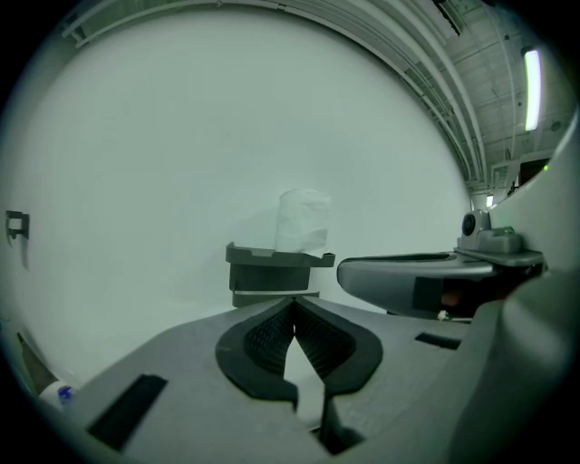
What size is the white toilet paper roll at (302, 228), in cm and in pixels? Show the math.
True size ≈ 9.3 cm
Endpoints: (300, 252), (306, 189)
Apparent size = √((306 - 300)² + (252 - 189)²) = 63 px
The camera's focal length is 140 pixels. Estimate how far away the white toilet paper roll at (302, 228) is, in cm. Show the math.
Depth = focal length · true size / apparent size = 140 · 9.3 / 63 = 20.7 cm
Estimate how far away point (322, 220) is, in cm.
18.3
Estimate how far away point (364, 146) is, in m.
0.344
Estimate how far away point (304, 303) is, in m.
0.094
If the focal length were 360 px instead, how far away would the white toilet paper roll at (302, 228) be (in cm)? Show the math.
Depth = focal length · true size / apparent size = 360 · 9.3 / 63 = 53.1 cm
